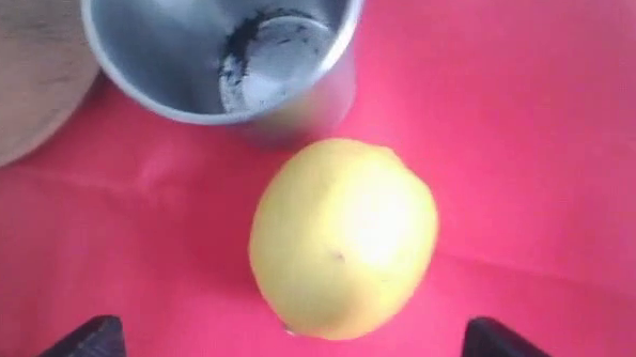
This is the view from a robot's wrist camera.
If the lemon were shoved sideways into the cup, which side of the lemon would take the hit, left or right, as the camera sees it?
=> left
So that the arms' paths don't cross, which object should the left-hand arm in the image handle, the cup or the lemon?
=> the cup
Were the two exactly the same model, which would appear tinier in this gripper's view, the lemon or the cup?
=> the cup
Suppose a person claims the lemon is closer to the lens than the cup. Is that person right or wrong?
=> right
